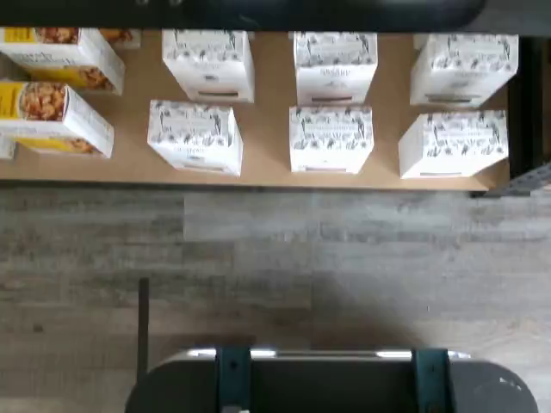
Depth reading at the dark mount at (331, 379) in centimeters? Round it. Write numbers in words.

Sixty-four centimetres.

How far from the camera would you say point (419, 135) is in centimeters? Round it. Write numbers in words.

Seventy-eight centimetres.

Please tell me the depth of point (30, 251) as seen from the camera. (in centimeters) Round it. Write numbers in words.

One hundred one centimetres.

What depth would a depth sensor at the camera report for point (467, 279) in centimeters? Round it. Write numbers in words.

Ninety-eight centimetres.

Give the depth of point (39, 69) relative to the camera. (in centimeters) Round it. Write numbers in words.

Eighty-seven centimetres.

